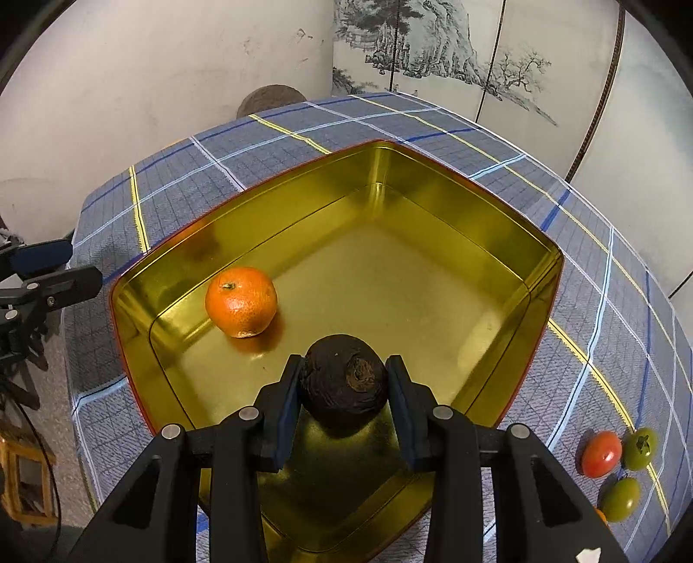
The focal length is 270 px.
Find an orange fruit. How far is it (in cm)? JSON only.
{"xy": [241, 296], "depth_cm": 12.8}
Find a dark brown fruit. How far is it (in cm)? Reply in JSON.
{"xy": [342, 382], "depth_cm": 9.8}
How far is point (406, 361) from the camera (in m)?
0.145
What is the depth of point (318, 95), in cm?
135.5
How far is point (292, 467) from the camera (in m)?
0.110
